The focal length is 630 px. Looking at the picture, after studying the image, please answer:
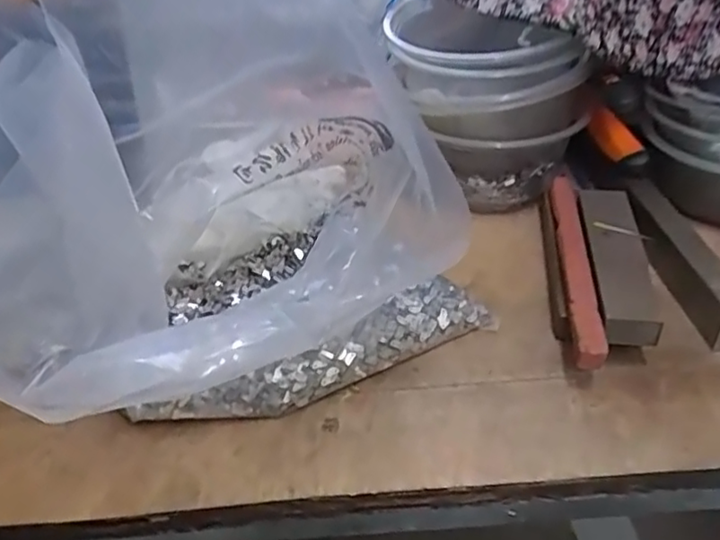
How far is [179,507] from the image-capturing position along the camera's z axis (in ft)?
0.806

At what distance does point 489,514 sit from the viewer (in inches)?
11.42

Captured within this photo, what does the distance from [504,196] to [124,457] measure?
25.1 centimetres

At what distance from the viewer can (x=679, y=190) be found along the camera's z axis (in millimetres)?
352

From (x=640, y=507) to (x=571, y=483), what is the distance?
74 millimetres

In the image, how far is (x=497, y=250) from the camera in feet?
1.207

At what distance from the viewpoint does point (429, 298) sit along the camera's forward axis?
303 mm

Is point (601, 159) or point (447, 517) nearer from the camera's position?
point (447, 517)

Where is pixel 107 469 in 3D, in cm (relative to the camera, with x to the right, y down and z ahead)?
(-10.4, 8.2, 26.0)

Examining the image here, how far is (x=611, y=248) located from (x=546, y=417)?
0.315ft

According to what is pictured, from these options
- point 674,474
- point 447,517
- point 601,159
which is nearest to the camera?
point 674,474

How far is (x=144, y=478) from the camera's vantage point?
0.256 m

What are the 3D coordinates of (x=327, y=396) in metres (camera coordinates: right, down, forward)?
(-0.015, 0.057, 0.282)

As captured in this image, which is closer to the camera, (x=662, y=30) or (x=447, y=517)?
(x=447, y=517)

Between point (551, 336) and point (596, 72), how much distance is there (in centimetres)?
14.6

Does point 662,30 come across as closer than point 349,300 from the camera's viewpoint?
No

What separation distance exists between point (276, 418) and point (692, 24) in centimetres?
30.5

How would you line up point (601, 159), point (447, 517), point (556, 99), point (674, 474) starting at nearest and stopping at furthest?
point (674, 474), point (447, 517), point (556, 99), point (601, 159)

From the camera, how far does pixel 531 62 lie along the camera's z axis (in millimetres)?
309

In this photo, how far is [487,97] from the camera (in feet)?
1.063

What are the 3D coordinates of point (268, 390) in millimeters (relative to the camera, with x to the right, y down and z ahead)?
(-39, 52, 273)

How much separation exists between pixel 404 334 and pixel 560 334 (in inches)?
3.01

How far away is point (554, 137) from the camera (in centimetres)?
34.1
